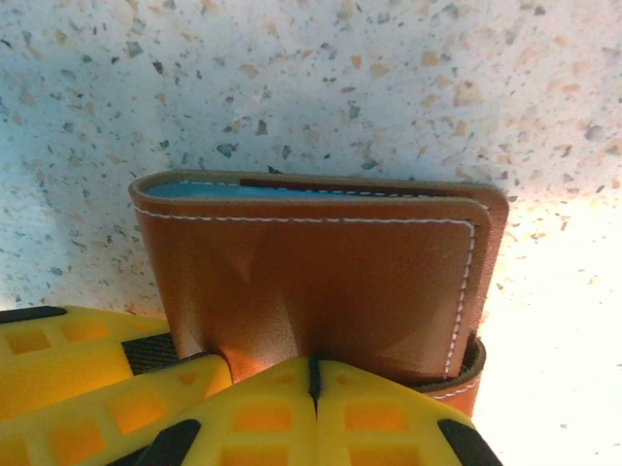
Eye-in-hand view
**Question:** Find the depth of the point at (536, 382). Use centimeters. Reply in plain English.
**Answer:** The depth is 10.8cm.

**Question:** How far back from the lens is the point at (434, 235), in centimeters? Reply in plain English.
**Answer:** 6.8cm.

**Question:** depth of the point at (447, 423)
Use centimeters. Reply in plain English.
**Answer:** It's about 6.1cm away.

**Question:** Range to the point at (501, 126), in centimeters? Reply in plain English.
**Answer:** Depth: 7.4cm.

**Question:** Tell me the distance from the viewpoint to the point at (240, 182). Use centimeters. Reply in plain English.
**Answer:** Close to 8.6cm.

